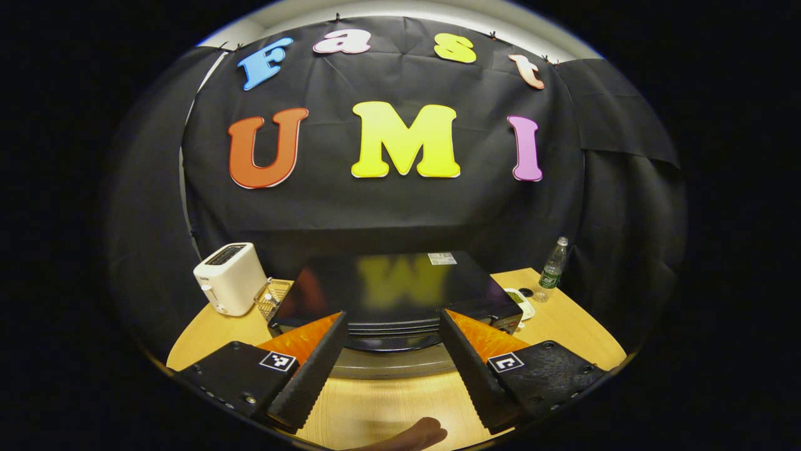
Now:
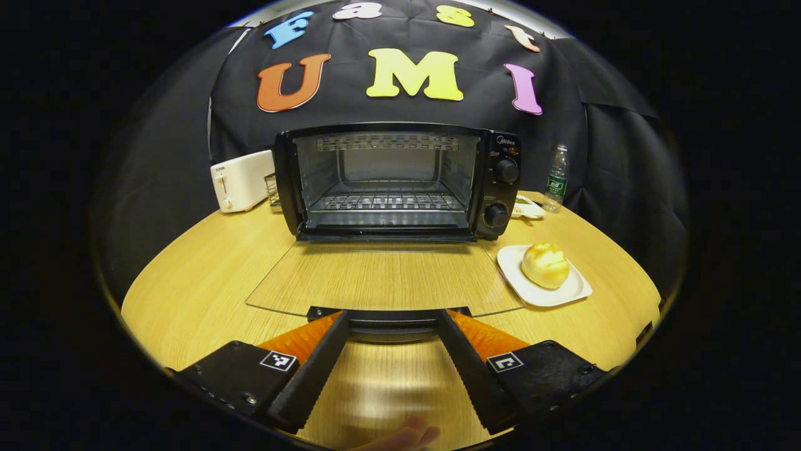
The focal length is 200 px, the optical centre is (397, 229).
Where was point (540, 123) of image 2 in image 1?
[537, 188]
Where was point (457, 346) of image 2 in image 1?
on the gripper
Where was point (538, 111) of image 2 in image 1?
[538, 177]
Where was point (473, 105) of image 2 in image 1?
[470, 182]
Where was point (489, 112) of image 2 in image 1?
[487, 190]
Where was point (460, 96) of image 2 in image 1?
[457, 171]
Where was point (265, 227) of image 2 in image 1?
hidden
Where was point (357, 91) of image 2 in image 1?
[340, 168]
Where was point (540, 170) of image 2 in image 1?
[535, 241]
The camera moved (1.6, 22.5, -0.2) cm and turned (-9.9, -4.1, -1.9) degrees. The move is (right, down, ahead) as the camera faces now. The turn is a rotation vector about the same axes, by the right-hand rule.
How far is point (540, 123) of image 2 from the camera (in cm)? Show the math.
Match in image 1: (537, 188)
Lens distortion: too large to triangulate
Depth by eye ≈ 53.0 cm
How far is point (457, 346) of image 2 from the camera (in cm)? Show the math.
Match in image 1: it moves with the camera, so can't triangulate
Depth by eye ≈ 9.7 cm
